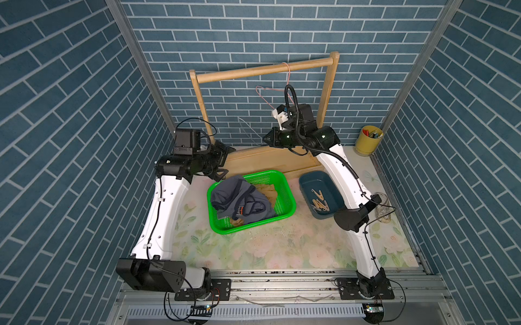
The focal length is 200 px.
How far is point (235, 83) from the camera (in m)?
0.956
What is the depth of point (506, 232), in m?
0.566
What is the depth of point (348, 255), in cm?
83.9
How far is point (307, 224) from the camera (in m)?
0.929
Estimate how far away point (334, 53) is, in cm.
74.4
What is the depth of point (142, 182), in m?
0.878
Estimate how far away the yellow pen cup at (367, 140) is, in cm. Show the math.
Edges: (357, 135), (377, 145)
Actual size ≈ 13.1 cm
Size in pixels = sqrt((377 - 357)^2 + (145 - 135)^2) = 22 px
Distance from the camera = focal length * actual size / size in pixels = 200 * 13.1 / 22 = 119.1 cm
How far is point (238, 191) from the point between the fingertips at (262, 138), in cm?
26.3
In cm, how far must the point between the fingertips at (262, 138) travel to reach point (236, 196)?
27.0
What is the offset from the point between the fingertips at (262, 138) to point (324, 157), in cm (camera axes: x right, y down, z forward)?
17.8, 8.1, -21.5
